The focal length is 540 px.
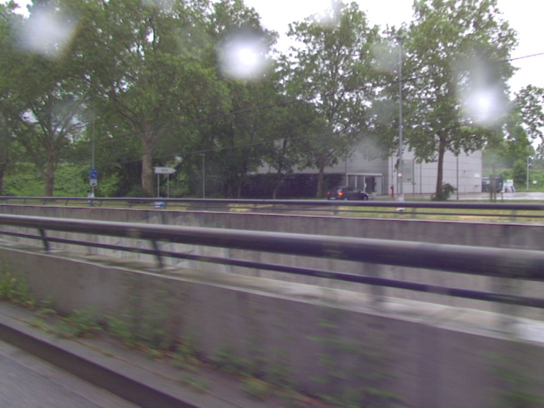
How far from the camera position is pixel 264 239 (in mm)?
15411

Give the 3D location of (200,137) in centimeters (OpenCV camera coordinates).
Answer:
(-715, -671, 5644)

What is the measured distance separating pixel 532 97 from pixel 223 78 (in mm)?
23360

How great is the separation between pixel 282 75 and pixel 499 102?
25.4 meters

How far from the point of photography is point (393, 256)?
12.1 meters

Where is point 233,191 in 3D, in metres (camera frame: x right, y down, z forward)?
(-4.55, -1.46, 66.76)

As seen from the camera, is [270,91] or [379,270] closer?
[379,270]

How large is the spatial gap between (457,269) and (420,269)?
897 millimetres

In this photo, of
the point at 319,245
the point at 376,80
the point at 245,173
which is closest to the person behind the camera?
the point at 319,245

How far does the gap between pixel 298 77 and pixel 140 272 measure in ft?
114

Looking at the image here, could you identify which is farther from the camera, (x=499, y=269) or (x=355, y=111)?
(x=355, y=111)

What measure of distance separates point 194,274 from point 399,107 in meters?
28.3

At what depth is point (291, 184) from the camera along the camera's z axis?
5974 cm

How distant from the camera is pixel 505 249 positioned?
10.1m

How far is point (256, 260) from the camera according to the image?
15.7 m

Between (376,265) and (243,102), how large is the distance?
30.6m

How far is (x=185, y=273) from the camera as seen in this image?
1835 cm

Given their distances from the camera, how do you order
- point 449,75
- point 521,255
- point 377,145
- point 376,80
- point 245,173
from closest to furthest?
point 521,255 < point 449,75 < point 376,80 < point 377,145 < point 245,173

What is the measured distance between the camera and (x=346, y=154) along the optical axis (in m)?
45.9

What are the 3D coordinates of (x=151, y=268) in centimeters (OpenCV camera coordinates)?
(-418, 219, 1987)

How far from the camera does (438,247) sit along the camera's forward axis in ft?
36.9

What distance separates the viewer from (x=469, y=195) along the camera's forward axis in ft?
240

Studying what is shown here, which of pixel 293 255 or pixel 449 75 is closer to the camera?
pixel 293 255
